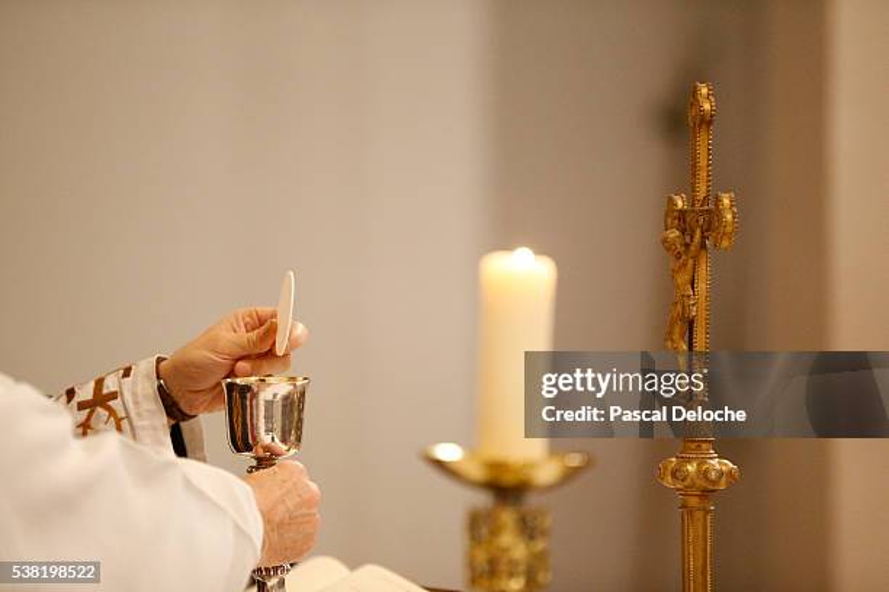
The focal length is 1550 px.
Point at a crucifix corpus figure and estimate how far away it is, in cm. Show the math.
Position in the image: (682, 285)
Edge pixels: (679, 350), (683, 234)
Apparent size = √((683 − 679)² + (350 − 234)²) = 116 px
Physical size ≈ 13.6 cm
Distance from the camera = focal length × physical size / apparent size = 1550 × 13.6 / 116 = 181.7 cm
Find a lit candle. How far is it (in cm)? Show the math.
Position in the image: (509, 344)
Edge pixels: (501, 459), (519, 248)
Apparent size = √((519 − 501)² + (459 − 248)²) = 212 px
Physical size ≈ 17.2 cm
Distance from the camera = focal length × physical size / apparent size = 1550 × 17.2 / 212 = 125.8 cm
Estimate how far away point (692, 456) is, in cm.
179.4
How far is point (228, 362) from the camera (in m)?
2.28
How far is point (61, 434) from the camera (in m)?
1.72
